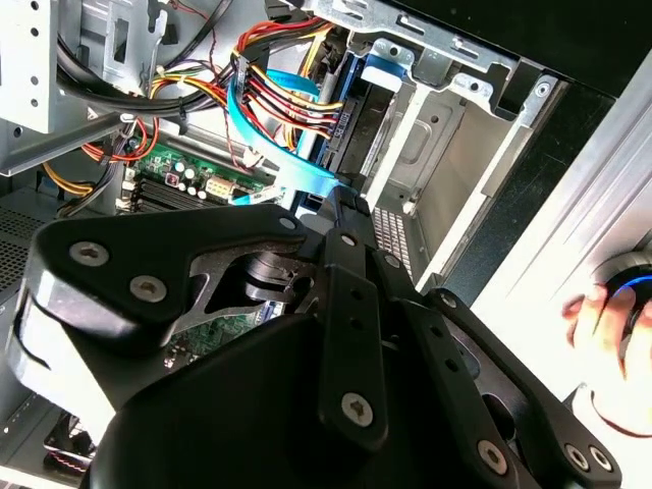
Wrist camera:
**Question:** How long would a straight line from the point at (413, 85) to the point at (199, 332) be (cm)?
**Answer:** ~35 cm

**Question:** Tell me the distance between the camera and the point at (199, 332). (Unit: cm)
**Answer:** ~44 cm

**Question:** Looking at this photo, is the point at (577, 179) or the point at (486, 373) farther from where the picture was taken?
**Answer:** the point at (577, 179)

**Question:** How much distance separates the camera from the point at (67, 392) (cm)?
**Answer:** ~7 cm

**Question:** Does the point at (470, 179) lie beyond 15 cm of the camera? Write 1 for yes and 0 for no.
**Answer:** 1

